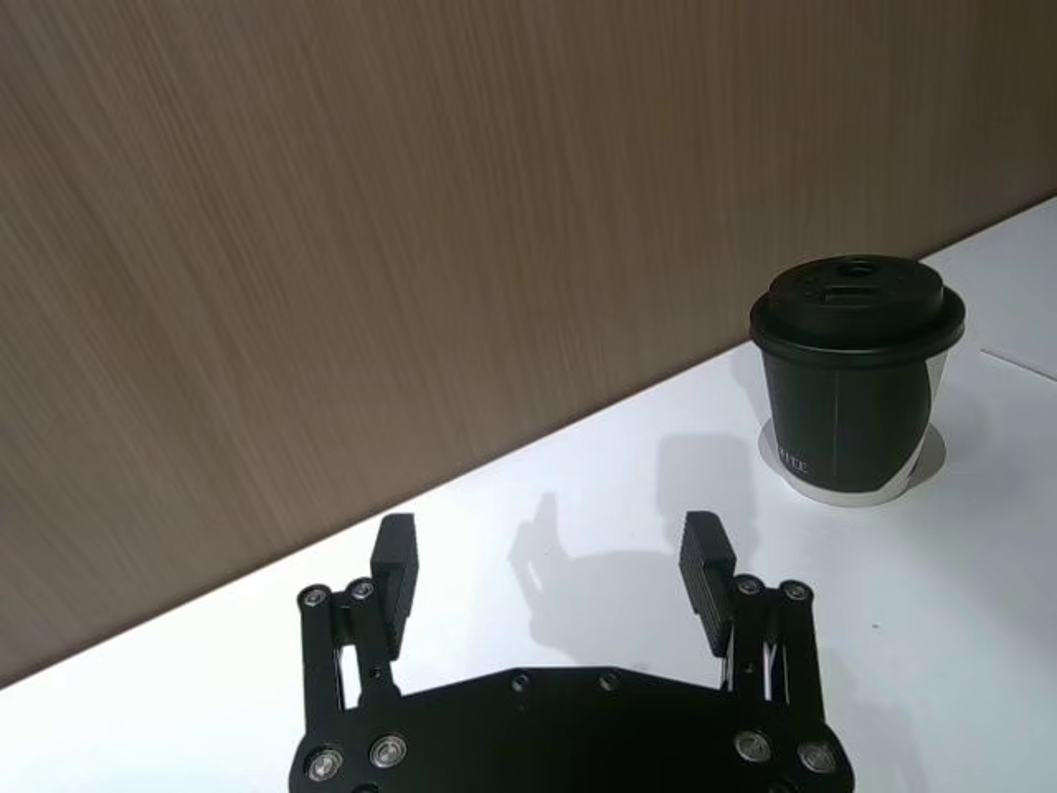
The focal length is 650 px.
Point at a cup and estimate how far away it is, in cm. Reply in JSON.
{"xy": [853, 331], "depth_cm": 27.2}
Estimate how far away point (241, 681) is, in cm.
30.8
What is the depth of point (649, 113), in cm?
38.8
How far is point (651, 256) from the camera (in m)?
0.429
